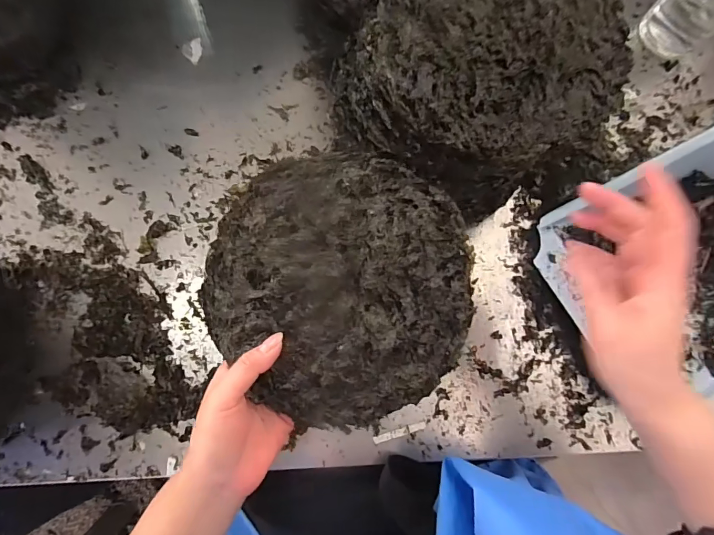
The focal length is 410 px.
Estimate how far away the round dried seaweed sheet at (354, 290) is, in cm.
30.5
